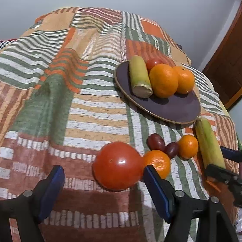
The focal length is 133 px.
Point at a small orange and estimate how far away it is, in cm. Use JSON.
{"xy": [157, 163], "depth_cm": 13.1}
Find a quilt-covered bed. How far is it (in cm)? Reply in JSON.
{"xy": [34, 114], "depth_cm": 15.1}
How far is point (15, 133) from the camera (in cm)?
13.4
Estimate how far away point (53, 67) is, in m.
0.194
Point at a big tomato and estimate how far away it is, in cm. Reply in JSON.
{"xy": [118, 165], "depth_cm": 11.2}
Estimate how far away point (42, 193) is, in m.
0.071
